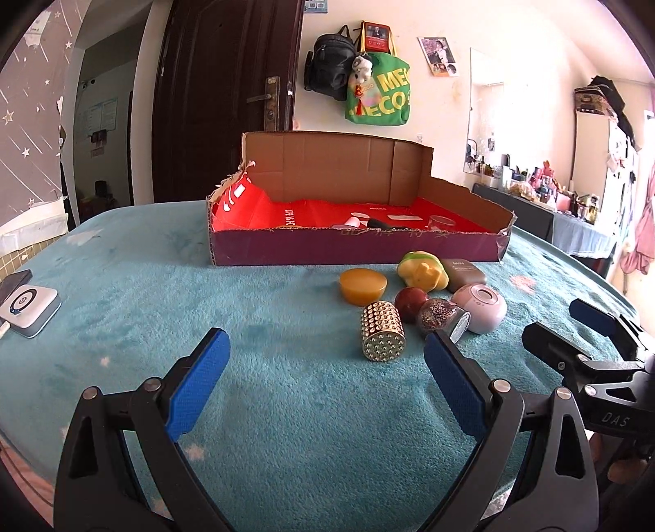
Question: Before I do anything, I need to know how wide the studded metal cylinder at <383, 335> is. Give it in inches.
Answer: about 0.9 in

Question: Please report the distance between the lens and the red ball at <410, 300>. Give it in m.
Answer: about 0.167 m

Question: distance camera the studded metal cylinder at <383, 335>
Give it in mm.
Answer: about 130 mm

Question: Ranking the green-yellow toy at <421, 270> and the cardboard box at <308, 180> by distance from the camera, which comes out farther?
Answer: the cardboard box

